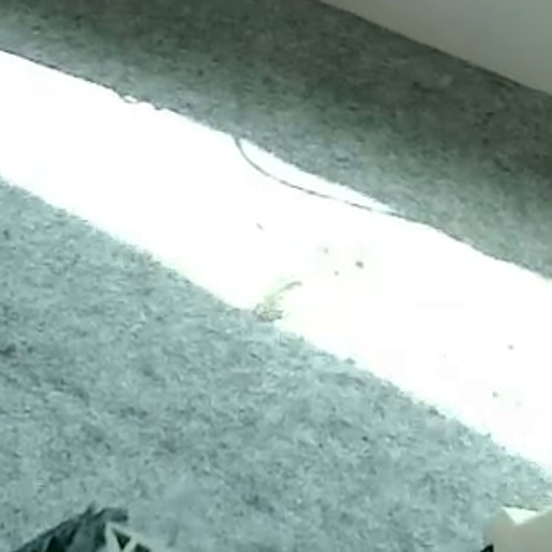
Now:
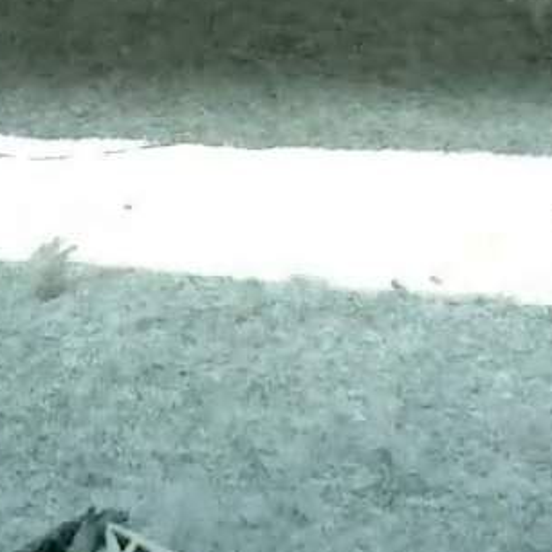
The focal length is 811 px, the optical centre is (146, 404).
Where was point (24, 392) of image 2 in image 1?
[218, 396]
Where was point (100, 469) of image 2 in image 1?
[267, 495]
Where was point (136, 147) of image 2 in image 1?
[382, 210]
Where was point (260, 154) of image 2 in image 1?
[495, 262]
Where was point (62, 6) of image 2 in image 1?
[352, 49]
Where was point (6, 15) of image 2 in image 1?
[298, 37]
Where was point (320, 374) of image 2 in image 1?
[491, 492]
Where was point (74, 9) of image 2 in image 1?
[362, 57]
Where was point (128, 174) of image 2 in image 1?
[368, 232]
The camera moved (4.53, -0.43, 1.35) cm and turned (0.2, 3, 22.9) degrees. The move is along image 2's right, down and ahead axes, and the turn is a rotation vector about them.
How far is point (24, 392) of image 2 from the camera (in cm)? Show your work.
In image 1: (218, 396)
Lens distortion: small
With the camera's turn undone = (218, 396) rotated by (-0.2, -3, -22.9) degrees = (168, 380)
Disparity in x = 168 - 24 = 144 px
Pixels from centre = 168 - 146 = 22 px
Depth = (focal length * move right - pixels from centre * move ahead) / disparity = (811 * 4.53 - 22 * 1.35) / 144 = (3673.83 - 29.7) / 144 = 3644.13 / 144 = 25.3 cm
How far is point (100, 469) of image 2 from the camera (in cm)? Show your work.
In image 1: (267, 495)
Lens distortion: small
With the camera's turn undone = (267, 495) rotated by (-0.2, -3, -22.9) degrees = (251, 452)
Disparity in x = 251 - 100 = 151 px
Pixels from centre = 251 - 146 = 105 px
Depth = (focal length * move right - pixels from centre * move ahead) / disparity = (811 * 4.53 - 105 * 1.35) / 151 = (3673.83 - 141.75) / 151 = 3532.08 / 151 = 23.4 cm
